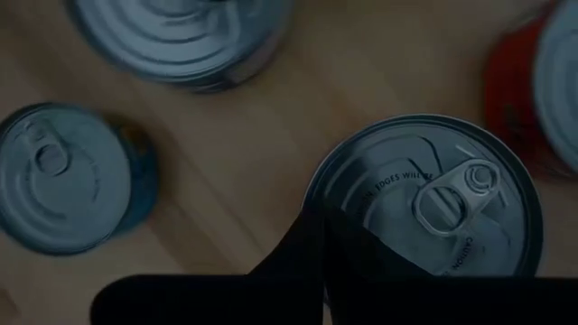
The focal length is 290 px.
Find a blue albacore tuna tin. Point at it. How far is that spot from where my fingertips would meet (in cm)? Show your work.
Where the fingertips would meet: at (318, 214), depth ≈ 10.9 cm
Blue albacore tuna tin: at (79, 171), depth ≈ 15.9 cm
Forward = object depth − fingertip depth = 15.9 − 10.9 = 5.0 cm
Right of the fingertips ≈ -12.7 cm
Down from the fingertips ≈ -1.4 cm
Straight-line distance = √(forward² + right² + down²) = √(5.0² + (-12.7)² + (-1.4)²) = 13.7 cm
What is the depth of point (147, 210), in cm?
18.2
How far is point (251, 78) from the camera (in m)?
0.18
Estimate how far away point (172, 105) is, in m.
0.18
